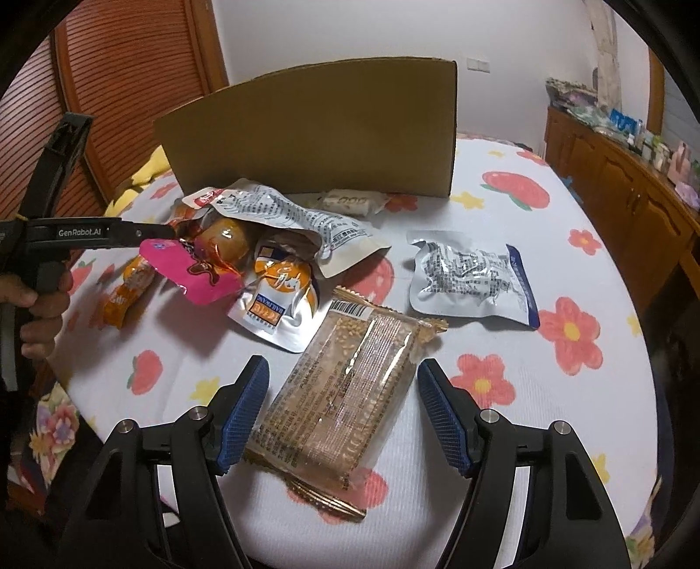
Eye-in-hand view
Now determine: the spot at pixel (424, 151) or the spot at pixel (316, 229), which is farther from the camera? spot at pixel (424, 151)
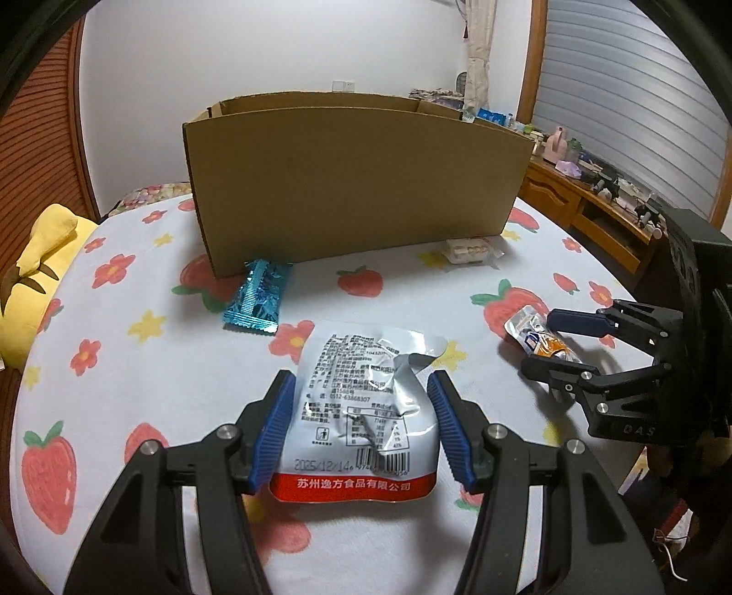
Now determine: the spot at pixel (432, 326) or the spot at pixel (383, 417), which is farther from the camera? spot at pixel (432, 326)
